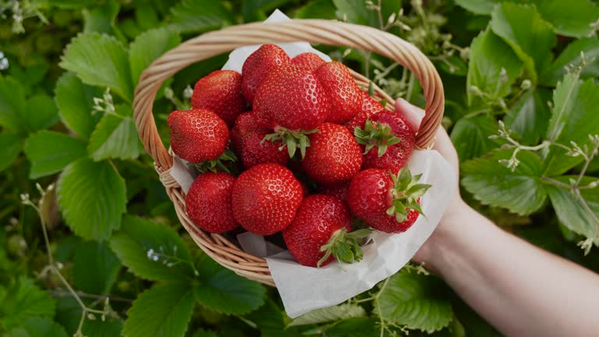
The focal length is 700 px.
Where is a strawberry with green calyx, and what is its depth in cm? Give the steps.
Pixel: (323, 232)
Endpoints: (292, 221), (361, 250)
Size in pixels = √((361 - 292)² + (250 - 221)²) = 75 px
Actual size ≈ 4.9 cm
Distance from the camera = focal length × actual size / size in pixels = 700 × 4.9 / 75 = 45.7 cm
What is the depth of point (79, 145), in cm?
61.5
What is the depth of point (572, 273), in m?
0.541
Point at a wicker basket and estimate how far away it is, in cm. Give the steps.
Pixel: (271, 36)
Endpoints: (154, 162), (400, 38)
Size in pixels = √((400 - 154)² + (162 - 38)²) = 275 px
Actual size ≈ 16.9 cm
Distance from the camera = focal length × actual size / size in pixels = 700 × 16.9 / 275 = 43.0 cm
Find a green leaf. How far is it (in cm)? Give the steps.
Pixel: (506, 182)
Endpoints: (462, 172), (546, 191)
Size in pixels = √((546 - 462)² + (191 - 172)²) = 86 px
Actual size ≈ 6.8 cm
Distance from the camera = focal length × actual size / size in pixels = 700 × 6.8 / 86 = 55.3 cm
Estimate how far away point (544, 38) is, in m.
0.603
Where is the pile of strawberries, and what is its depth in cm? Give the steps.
Pixel: (288, 175)
Endpoints: (173, 112), (419, 203)
Size in pixels = √((419 - 173)² + (203 - 112)²) = 262 px
Actual size ≈ 17.6 cm
Distance from the camera = focal length × actual size / size in pixels = 700 × 17.6 / 262 = 47.0 cm
